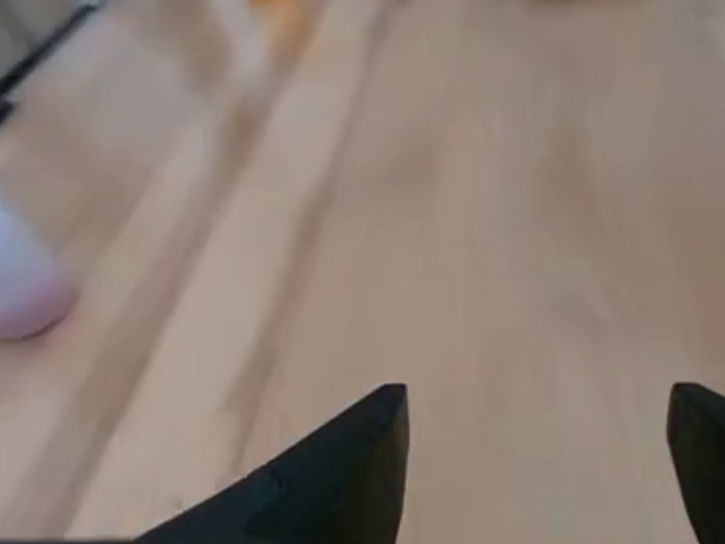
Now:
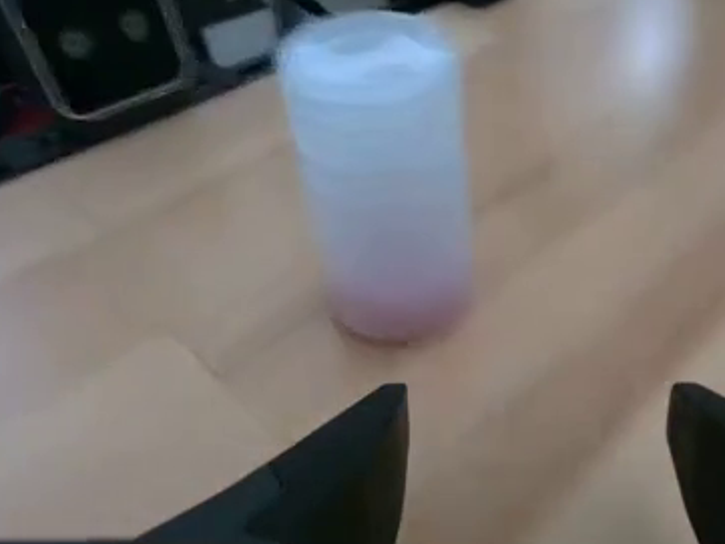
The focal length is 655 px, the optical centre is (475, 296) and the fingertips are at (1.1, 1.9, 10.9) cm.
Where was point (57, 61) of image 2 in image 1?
out of view
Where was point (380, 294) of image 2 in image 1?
[4, 313]
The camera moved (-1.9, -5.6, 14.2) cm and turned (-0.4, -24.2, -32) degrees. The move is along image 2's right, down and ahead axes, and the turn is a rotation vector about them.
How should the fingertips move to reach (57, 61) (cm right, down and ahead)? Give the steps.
Match in image 1: out of view, so can't triangulate
Depth ≈ 18.9 cm
Right of the camera ≈ -12.2 cm
Down from the camera ≈ -6.9 cm
From the fingertips = (right, down, depth) − fingertips = (-12.2, -6.9, 18.9) − (1.1, 1.9, 10.9) = (-13.3, -8.8, 8.0) cm
If I closed now, would that point be between the fingertips? no
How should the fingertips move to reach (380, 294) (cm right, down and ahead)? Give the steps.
Match in image 1: (4, 313)
Lens distortion: small
Corrected for the turn = (4, 313) rotated by (0.4, 24.2, 32) degrees = (380, 164)
Parallax in y = 164 − 294 = -130 px
Pixels from centre = 164 − 296 = -132 px
Depth = (focal length × move down − pixels from centre × move ahead) ÷ parallax = (655 × (-5.6) − (-132) × 14.2) ÷ (-130) = (-3668 − (-1874.4)) ÷ (-130) = -1793.6 ÷ (-130) = 13.8 cm
Right of the camera = (x − centre x) × depth ÷ focal length = (380 − 475) × 13.8 ÷ 655 = -2.0 cm
Down from the camera = (y − centre y) × depth ÷ focal length = (294 − 296) × 13.8 ÷ 655 = 0.0 cm
From the fingertips = (right, down, depth) − fingertips = (-2.0, 0.0, 13.8) − (1.1, 1.9, 10.9) = (-3.1, -1.9, 2.9) cm
If I closed now, would that point be between the fingertips? no
